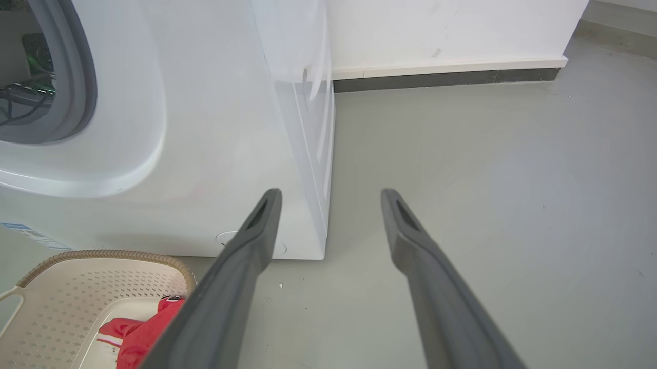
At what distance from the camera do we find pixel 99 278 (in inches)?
16.13

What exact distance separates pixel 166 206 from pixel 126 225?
0.12 metres

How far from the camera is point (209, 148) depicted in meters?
0.24

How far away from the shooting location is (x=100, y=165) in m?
0.31

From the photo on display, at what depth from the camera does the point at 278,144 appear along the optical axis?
0.23 meters

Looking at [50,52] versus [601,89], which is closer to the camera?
[50,52]

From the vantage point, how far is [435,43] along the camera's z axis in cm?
70.1

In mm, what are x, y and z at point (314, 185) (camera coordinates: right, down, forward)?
(-16, 5, 342)

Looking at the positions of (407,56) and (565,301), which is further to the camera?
(407,56)

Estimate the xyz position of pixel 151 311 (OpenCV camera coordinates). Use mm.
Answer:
(-316, 236, 443)

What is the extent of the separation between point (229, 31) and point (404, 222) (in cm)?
15.7

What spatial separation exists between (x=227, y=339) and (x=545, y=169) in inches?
28.35

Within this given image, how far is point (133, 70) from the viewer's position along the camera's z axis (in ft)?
0.67

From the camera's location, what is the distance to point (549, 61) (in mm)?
691

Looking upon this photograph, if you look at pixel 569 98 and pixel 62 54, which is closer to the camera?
pixel 62 54

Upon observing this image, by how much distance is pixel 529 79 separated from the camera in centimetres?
74.7

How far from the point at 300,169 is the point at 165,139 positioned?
0.13m

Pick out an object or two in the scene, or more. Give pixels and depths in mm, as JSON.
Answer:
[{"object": "washing machine", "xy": [205, 154], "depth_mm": 247}]
